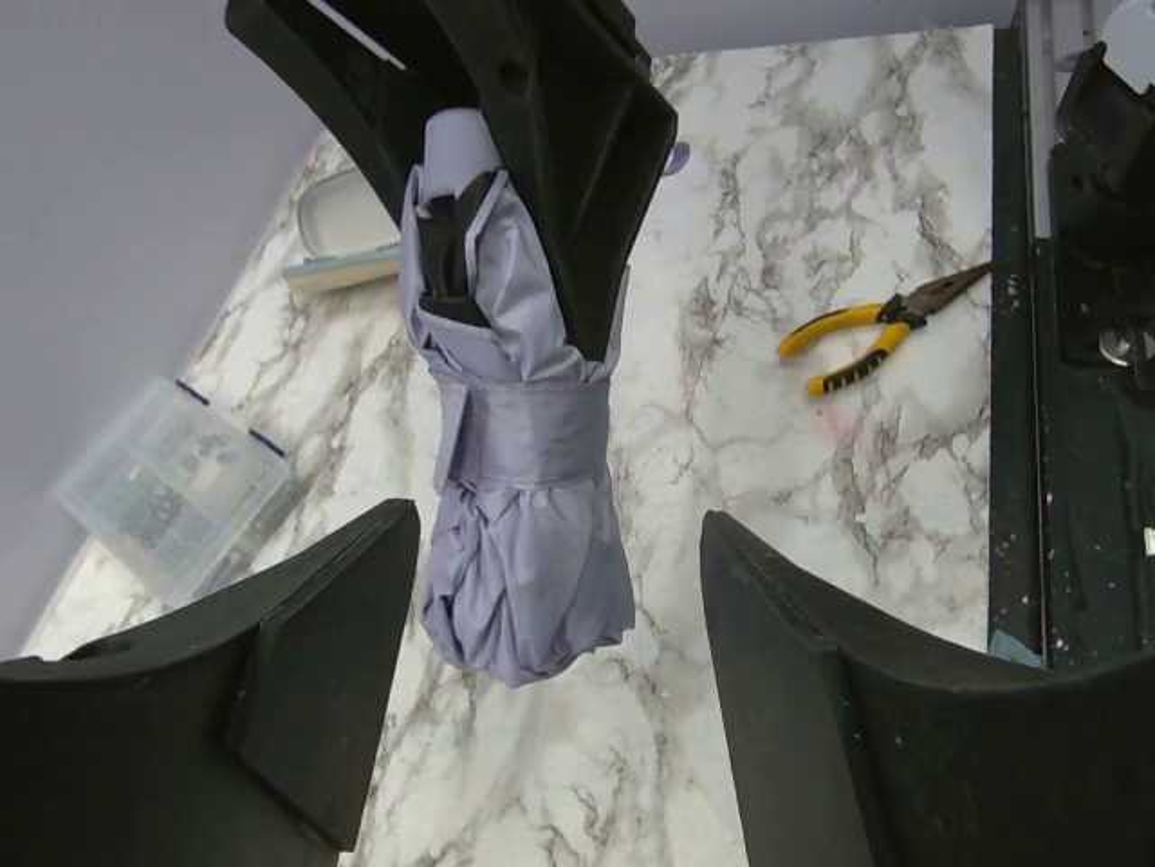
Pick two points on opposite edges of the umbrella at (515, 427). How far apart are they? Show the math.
Physical size ≈ 14.3 cm
Edge pixels: (507, 174), (524, 683)
Apparent size = √((524 − 507)² + (683 − 174)²) = 509 px
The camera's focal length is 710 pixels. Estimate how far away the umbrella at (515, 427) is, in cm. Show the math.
Distance from the camera = focal length × physical size ÷ apparent size = 710 × 14.3 ÷ 509 = 19.9 cm
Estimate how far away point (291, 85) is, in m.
0.202
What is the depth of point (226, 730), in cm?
7.1
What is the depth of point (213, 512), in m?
0.569
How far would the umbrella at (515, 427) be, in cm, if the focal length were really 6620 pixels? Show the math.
Distance from the camera = focal length × physical size ÷ apparent size = 6620 × 14.3 ÷ 509 = 186.0 cm
